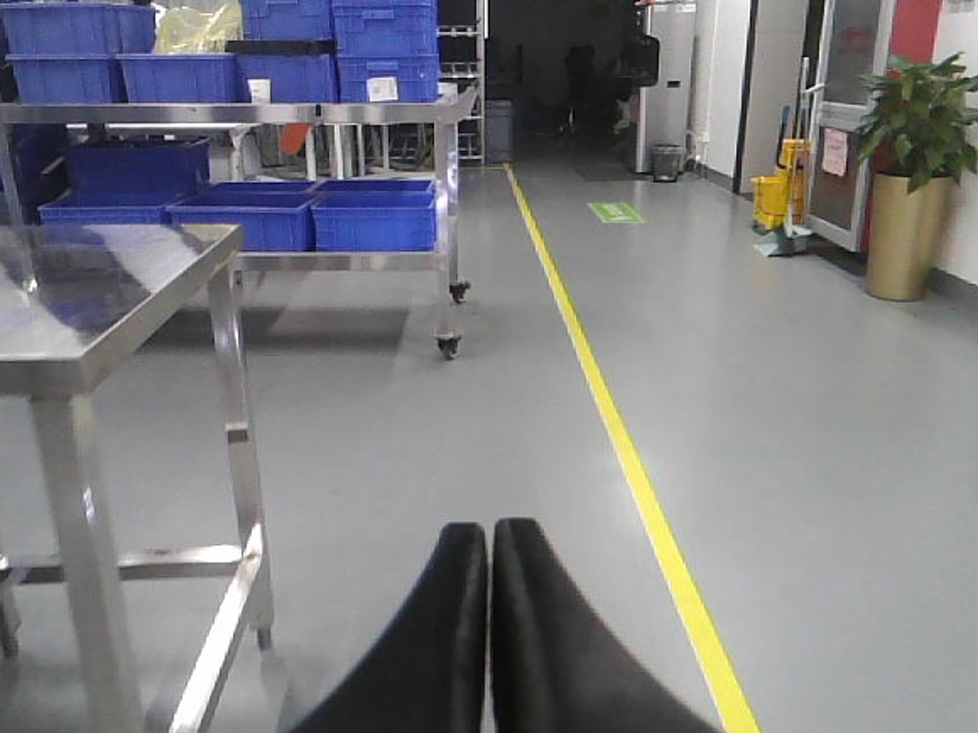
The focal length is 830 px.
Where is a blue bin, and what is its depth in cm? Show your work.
Pixel: (416, 75)
Edge pixels: (340, 79), (438, 79)
Size in the image = 438 - 340 = 98 px
Physical size ~ 32.3 cm
Distance = focal length * physical size / size in the image = 830 * 32.3 / 98 = 273.6 cm
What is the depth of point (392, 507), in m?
1.984
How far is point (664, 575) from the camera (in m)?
1.730
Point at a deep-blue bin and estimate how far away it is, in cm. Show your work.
Pixel: (352, 220)
Edge pixels: (315, 221), (434, 221)
Size in the image = 434 - 315 = 119 px
Physical size ~ 40.4 cm
Distance = focal length * physical size / size in the image = 830 * 40.4 / 119 = 281.8 cm
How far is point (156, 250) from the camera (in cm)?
114.3
